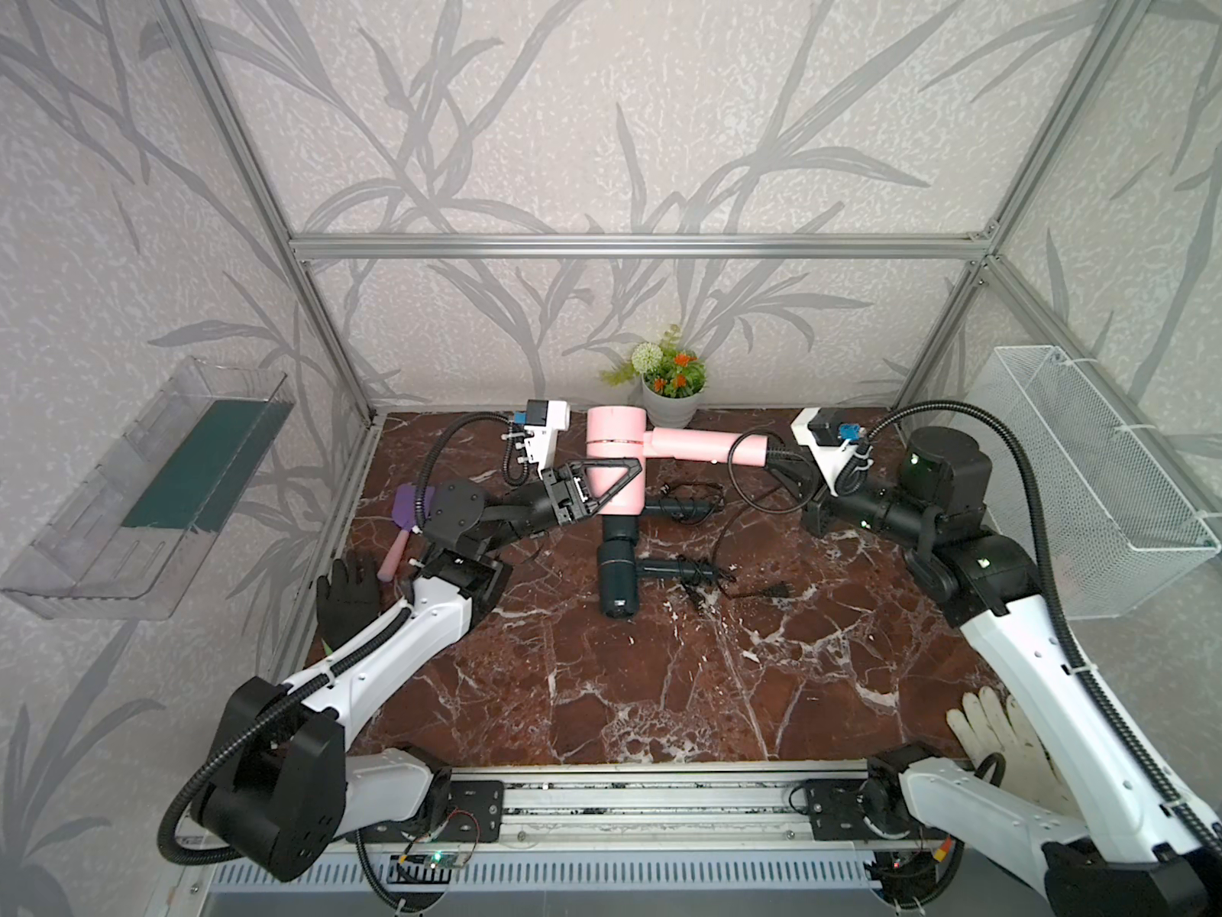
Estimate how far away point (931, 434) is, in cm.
52.6
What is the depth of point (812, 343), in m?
1.155
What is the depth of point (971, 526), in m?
0.522
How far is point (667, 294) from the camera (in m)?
1.061
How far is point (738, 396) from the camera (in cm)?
124.3
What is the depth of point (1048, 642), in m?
0.449
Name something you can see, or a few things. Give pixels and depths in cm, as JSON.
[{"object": "black cord of centre dryer", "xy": [666, 486], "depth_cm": 108.1}, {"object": "horizontal aluminium frame bar", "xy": [945, 244], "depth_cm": 98.3}]
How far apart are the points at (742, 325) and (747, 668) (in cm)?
64.2
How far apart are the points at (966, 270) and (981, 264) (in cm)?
3.9
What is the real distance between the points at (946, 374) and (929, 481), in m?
0.749
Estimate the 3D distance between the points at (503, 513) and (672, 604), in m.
0.449
